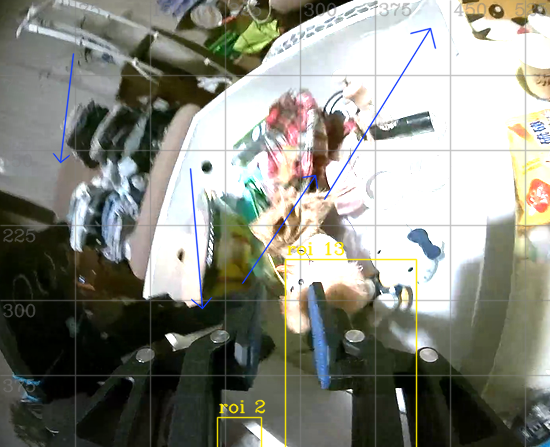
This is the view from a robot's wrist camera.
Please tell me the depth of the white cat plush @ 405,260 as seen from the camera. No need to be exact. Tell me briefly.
139 millimetres, roughly.

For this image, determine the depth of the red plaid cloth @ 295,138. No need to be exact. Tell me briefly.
Somewhere near 241 millimetres.

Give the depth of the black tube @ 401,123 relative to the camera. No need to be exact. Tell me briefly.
169 millimetres or so.

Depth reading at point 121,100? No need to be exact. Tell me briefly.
Depth: 1170 millimetres.

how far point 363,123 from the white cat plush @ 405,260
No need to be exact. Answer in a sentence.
That's roughly 126 millimetres.

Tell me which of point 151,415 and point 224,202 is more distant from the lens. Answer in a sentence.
Point 224,202 is the farther one.

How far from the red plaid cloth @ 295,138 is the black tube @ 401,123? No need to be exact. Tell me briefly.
About 109 millimetres, straight-line.

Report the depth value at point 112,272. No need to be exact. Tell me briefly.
Somewhere near 778 millimetres.

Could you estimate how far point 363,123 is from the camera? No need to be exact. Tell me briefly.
Somewhere near 196 millimetres.

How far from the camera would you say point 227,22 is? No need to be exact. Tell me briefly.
Estimated at 1042 millimetres.

